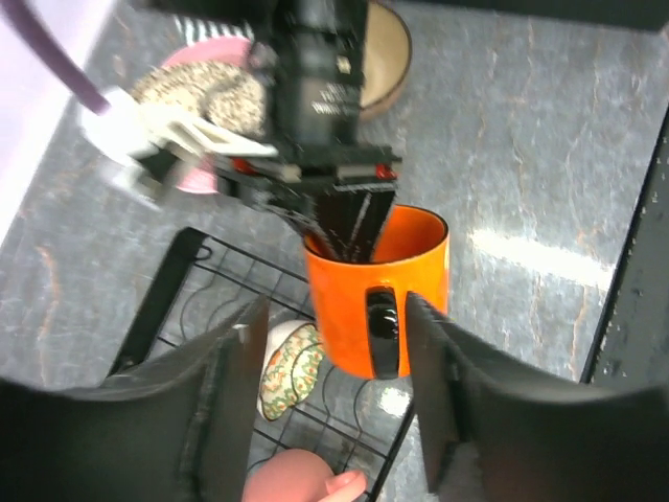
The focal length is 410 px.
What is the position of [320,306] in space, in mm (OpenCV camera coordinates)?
(-12, 33, 252)

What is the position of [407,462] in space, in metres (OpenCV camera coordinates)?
(0.066, 0.208, 0.402)

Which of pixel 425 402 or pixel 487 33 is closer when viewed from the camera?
pixel 425 402

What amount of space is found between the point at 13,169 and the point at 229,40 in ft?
1.13

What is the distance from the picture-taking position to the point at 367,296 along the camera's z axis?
212mm

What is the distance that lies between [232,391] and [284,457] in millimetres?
323

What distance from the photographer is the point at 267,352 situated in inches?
14.12

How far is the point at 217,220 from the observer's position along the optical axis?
0.49 metres

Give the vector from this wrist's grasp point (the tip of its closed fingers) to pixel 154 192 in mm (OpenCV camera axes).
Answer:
(-81, -45, 33)

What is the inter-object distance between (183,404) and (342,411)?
38.2 centimetres

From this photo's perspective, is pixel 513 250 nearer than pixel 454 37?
Yes

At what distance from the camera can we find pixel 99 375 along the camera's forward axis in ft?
1.58

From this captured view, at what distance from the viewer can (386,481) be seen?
1.320ft

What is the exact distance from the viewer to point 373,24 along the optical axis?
437 millimetres

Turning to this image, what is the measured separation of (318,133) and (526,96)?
32.4 cm

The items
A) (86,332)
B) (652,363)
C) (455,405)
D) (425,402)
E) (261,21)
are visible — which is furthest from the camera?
(86,332)

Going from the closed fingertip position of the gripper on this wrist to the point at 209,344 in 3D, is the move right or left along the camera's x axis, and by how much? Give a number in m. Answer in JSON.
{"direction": "left", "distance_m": 0.029}

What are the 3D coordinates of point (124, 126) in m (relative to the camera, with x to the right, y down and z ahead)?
(-0.086, -0.051, 0.163)

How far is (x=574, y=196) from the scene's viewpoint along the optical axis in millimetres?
414

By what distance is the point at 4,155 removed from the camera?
0.53 m

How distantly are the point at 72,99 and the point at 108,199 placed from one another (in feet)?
0.54

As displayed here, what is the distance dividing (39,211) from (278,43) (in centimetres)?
49.7

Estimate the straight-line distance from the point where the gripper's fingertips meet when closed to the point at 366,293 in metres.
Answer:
0.07

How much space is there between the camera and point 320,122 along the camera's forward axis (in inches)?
8.61

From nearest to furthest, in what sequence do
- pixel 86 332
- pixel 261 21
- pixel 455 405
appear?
pixel 455 405, pixel 261 21, pixel 86 332

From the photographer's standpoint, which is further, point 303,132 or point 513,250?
point 513,250

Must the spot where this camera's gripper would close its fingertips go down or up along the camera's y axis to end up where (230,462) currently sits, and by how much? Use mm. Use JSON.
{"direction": "down", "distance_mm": 31}
